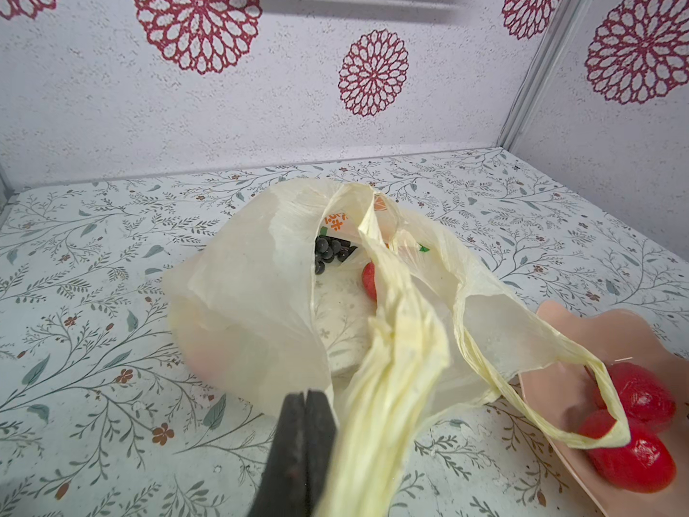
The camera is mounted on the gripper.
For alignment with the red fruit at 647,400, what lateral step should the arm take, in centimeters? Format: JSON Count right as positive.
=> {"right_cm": 33.1}
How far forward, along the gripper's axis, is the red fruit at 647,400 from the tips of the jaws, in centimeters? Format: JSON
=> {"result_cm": 14.5}
